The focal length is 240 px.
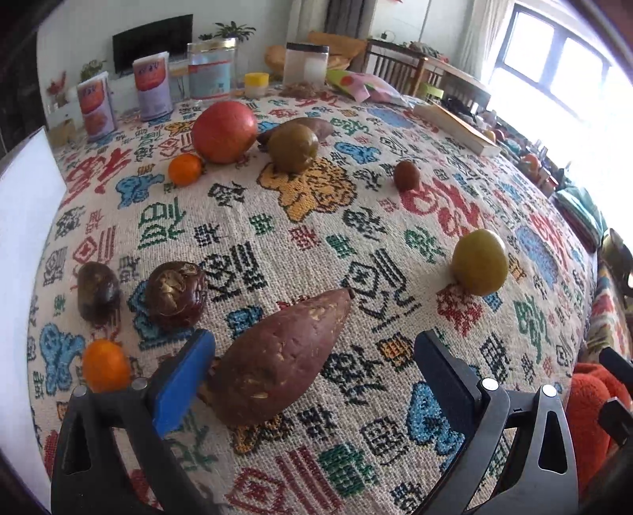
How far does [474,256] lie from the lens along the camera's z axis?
0.152 meters

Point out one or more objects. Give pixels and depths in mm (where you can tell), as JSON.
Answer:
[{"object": "sweet potato", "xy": [276, 357], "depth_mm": 93}, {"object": "small orange", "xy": [105, 365]}, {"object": "glass jar", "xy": [211, 67]}, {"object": "clear container", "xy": [306, 63]}, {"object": "brown fruit", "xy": [406, 175], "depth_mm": 229}, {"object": "patterned tablecloth", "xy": [356, 222], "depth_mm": 202}]

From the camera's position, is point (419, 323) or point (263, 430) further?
point (419, 323)

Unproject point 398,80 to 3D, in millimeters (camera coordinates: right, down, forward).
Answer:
(731, -1558, 1573)

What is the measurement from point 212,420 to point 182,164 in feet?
0.676

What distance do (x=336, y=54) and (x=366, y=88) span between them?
194.8 centimetres

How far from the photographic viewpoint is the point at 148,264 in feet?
0.489

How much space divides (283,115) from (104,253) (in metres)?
0.311

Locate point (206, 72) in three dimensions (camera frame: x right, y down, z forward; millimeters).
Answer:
(-176, -312, 283)

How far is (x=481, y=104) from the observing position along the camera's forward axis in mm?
1991

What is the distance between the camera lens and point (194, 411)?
0.102 metres

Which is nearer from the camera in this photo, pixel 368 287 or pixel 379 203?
pixel 368 287

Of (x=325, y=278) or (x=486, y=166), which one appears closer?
(x=325, y=278)

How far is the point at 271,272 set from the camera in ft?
0.528

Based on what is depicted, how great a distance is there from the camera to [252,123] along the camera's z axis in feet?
0.674

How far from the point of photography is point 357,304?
0.507 feet

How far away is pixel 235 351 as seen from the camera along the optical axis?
0.097m

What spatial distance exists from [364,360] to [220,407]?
84mm
